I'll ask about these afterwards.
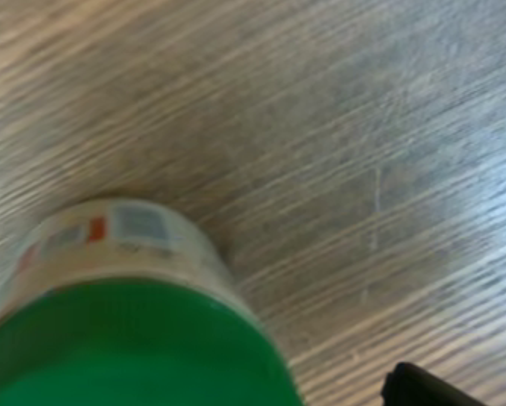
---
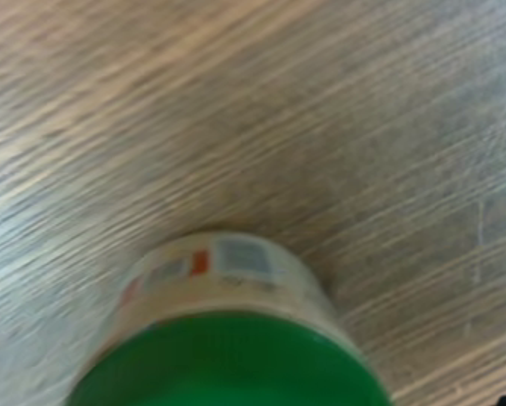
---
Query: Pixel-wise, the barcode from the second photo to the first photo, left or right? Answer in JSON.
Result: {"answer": "left"}
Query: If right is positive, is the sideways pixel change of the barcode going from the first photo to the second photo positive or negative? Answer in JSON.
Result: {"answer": "positive"}
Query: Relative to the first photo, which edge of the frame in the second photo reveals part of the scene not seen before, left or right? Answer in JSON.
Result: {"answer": "left"}
